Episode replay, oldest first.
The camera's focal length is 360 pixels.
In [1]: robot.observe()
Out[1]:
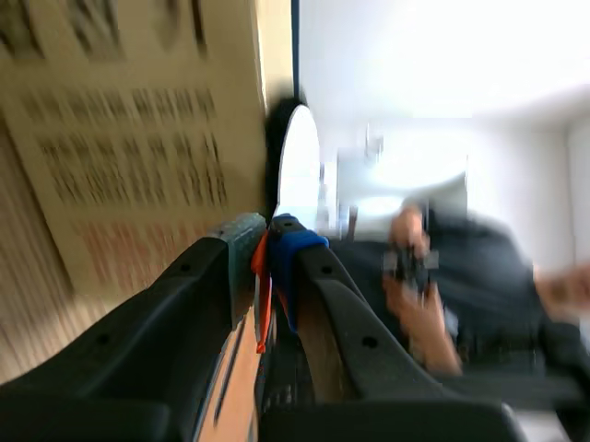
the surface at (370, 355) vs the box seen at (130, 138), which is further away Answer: The box seen at (130, 138).
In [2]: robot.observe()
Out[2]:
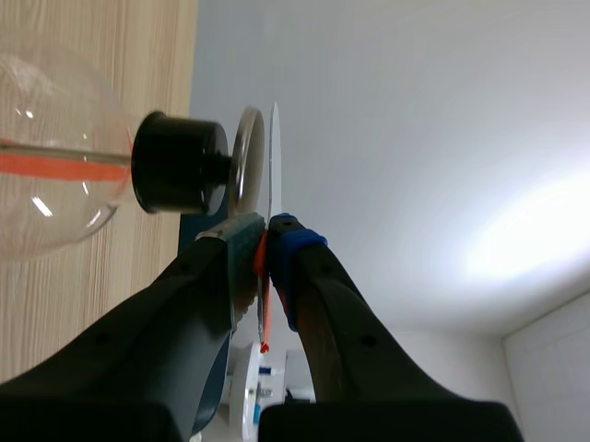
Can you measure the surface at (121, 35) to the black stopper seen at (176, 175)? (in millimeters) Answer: Approx. 273 millimeters.
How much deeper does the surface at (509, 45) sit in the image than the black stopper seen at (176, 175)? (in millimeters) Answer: Approx. 766 millimeters.
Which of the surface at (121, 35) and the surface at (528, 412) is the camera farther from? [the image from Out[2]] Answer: The surface at (528, 412).
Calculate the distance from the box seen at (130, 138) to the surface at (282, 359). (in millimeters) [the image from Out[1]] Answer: Approx. 692 millimeters.
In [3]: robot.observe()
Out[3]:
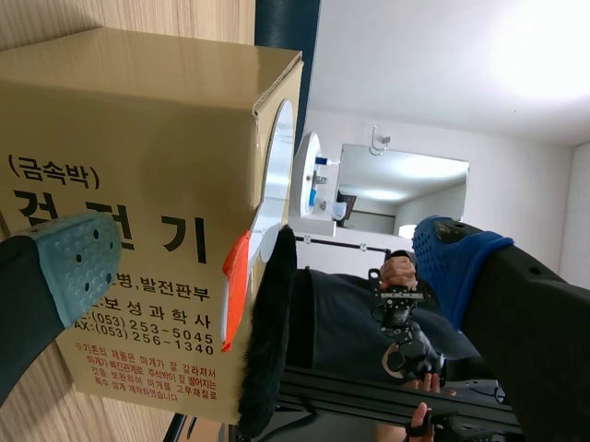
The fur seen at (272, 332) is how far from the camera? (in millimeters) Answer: Approx. 156 millimeters.
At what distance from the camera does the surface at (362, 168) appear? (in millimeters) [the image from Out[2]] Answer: Approx. 1267 millimeters.
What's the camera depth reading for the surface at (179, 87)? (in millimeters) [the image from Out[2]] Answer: Approx. 474 millimeters.
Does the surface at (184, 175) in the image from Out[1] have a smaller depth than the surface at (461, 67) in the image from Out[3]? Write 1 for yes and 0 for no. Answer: 1
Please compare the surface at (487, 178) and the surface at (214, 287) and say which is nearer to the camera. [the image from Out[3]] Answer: The surface at (214, 287).
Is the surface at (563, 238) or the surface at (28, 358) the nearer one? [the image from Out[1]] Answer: The surface at (28, 358).
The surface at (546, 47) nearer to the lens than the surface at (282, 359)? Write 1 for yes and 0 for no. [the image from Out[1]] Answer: 0
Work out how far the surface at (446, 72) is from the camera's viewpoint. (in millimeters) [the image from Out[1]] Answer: Approx. 1903 millimeters.
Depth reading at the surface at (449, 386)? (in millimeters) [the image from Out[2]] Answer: Approx. 2387 millimeters.
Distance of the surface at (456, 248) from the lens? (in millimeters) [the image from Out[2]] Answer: Approx. 1645 millimeters.
